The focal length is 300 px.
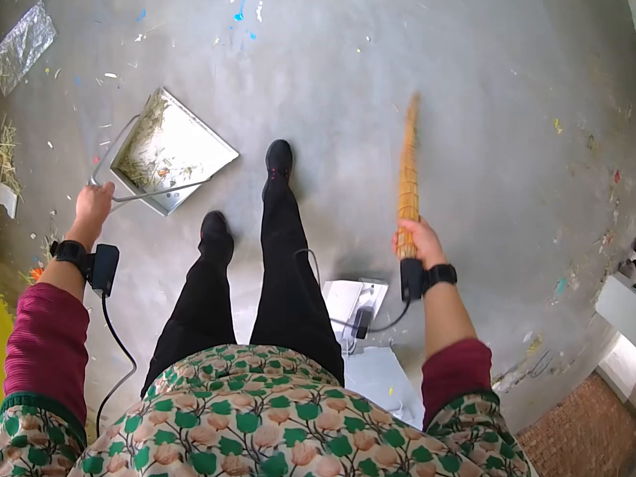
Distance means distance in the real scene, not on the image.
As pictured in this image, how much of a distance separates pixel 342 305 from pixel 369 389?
35.9 cm

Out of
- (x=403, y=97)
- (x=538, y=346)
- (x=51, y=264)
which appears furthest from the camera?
(x=538, y=346)

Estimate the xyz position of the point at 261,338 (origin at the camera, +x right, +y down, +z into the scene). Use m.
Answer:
(-0.106, 0.193, 0.547)

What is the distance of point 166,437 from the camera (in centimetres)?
15.1

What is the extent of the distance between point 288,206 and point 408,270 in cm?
46.8

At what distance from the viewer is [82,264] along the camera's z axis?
0.299 metres

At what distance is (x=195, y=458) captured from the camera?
5.59 inches

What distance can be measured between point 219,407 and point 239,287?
2.971 feet

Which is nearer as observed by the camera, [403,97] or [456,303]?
[456,303]

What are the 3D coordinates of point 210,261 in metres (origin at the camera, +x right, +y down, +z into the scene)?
(-0.239, 0.051, 0.641)

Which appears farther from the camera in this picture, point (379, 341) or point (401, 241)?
point (379, 341)

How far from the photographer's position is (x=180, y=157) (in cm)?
89.0

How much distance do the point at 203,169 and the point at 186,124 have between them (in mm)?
166

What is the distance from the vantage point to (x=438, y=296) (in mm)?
428

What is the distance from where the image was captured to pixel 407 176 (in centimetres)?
68.9

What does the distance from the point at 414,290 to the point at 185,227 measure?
0.847 meters

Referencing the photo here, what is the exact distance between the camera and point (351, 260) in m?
1.256

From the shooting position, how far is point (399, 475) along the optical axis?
5.95 inches

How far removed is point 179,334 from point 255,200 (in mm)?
648

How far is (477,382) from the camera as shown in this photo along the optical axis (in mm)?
290

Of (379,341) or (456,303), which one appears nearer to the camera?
(456,303)

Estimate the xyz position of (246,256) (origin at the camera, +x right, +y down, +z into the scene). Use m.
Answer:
(-0.276, 0.071, 1.135)

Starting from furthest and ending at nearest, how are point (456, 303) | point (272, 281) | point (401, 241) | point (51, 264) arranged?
point (272, 281) → point (401, 241) → point (456, 303) → point (51, 264)
